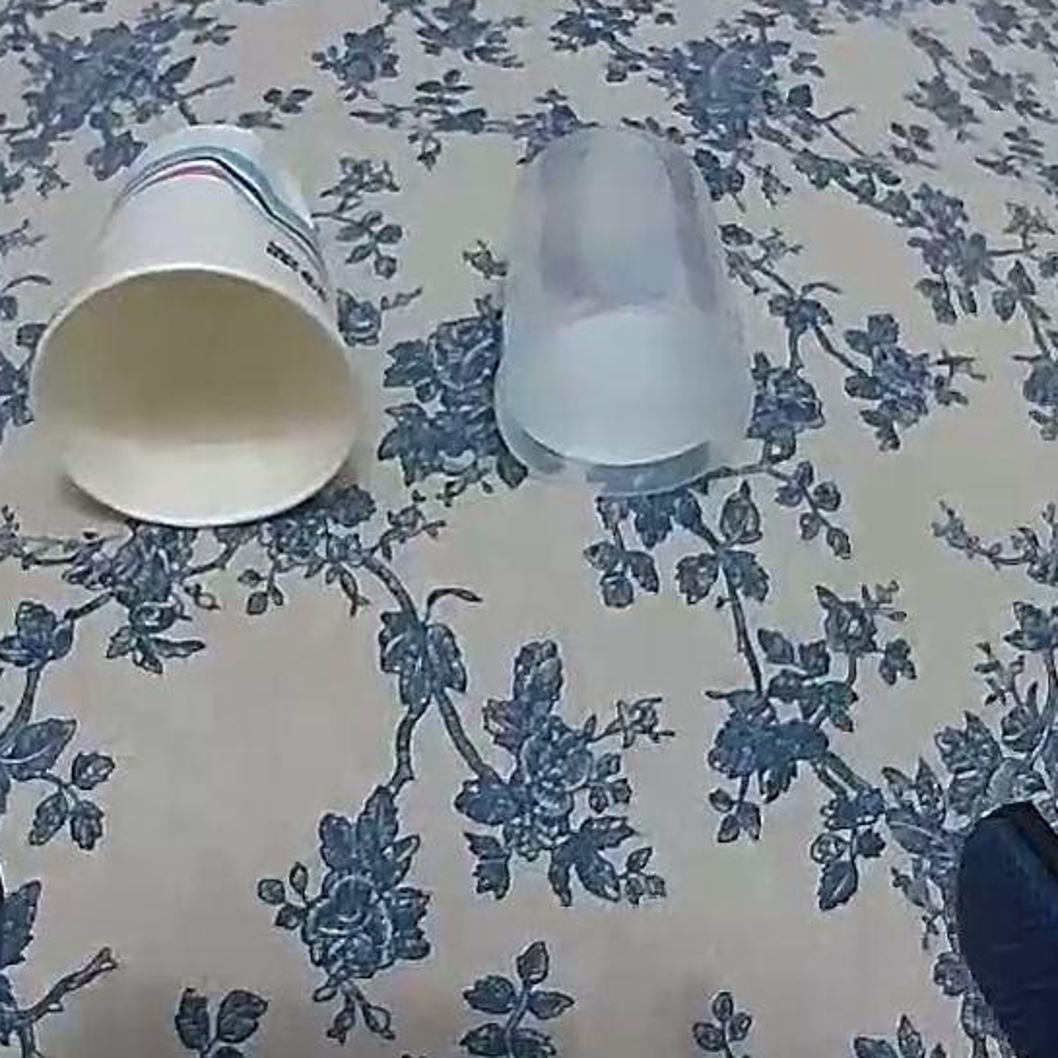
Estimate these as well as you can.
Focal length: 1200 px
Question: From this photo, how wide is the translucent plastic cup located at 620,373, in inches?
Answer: Somewhere near 2.2 in.

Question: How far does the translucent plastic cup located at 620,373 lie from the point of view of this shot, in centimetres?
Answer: 27.7 cm from the camera.

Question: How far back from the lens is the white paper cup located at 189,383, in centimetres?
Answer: Looks like 24.9 cm.

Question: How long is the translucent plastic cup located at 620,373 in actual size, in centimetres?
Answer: 9.3 cm.

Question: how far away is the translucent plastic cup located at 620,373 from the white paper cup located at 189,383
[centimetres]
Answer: It's about 9.9 cm.

